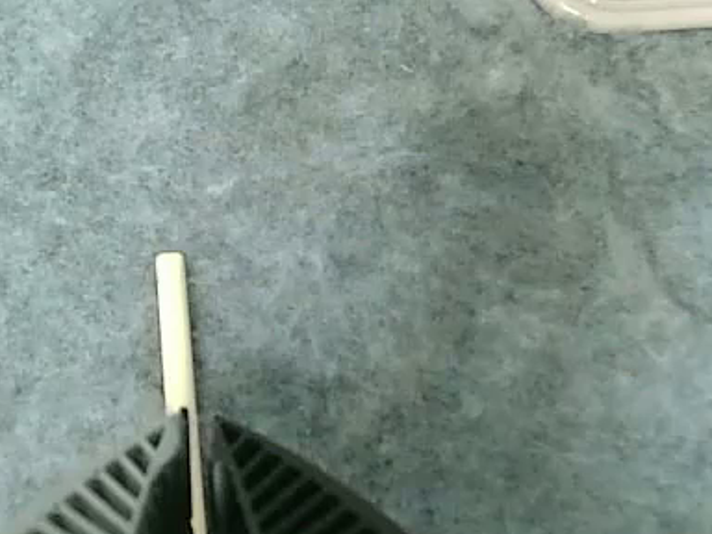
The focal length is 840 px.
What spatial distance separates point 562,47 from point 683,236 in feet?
0.130

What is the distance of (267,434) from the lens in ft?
0.445

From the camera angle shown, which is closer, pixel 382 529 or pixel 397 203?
pixel 382 529

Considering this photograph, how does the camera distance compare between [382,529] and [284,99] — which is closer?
[382,529]

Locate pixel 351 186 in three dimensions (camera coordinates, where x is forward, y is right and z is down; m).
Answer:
(0.148, -0.001, -0.014)

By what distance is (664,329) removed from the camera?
14.4cm

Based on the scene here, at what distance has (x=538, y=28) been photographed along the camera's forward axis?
15.7 centimetres

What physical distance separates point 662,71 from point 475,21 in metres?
0.034

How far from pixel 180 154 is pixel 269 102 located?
19 mm

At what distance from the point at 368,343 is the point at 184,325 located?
1.22 inches

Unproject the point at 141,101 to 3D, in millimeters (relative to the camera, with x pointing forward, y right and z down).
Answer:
(151, -39, -30)

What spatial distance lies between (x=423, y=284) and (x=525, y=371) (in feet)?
0.072

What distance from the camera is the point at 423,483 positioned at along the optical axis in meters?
0.135

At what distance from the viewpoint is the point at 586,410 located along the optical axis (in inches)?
5.49

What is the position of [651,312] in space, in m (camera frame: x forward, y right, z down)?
(0.144, 0.049, 0.008)

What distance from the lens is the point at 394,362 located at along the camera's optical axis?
0.140 metres

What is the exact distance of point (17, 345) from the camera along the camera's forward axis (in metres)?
0.138

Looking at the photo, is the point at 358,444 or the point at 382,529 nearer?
the point at 382,529

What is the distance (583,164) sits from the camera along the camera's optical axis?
0.150 metres

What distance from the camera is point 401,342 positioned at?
141mm

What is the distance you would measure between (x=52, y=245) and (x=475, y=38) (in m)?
0.084
